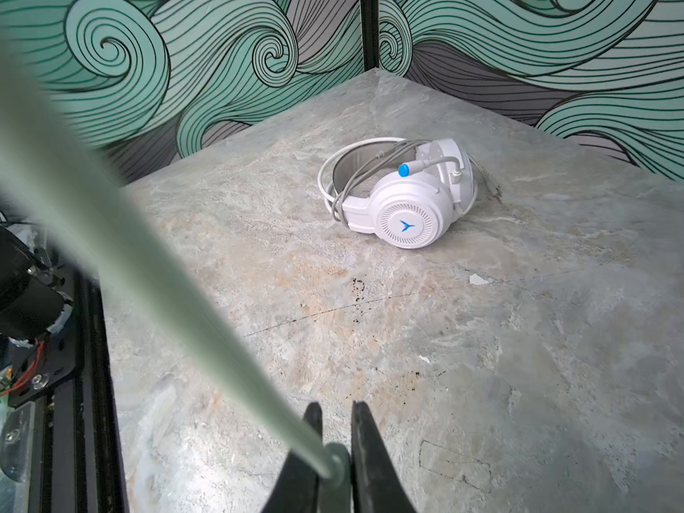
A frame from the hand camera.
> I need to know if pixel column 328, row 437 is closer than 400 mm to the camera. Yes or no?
yes
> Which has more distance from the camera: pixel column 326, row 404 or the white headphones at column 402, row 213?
the white headphones at column 402, row 213
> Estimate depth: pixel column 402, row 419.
266 mm
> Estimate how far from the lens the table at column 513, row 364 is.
283 mm
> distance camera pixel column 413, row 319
322 mm
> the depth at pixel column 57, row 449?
285 mm
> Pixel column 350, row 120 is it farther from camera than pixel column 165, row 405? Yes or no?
yes
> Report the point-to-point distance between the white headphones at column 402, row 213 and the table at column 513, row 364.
177 mm
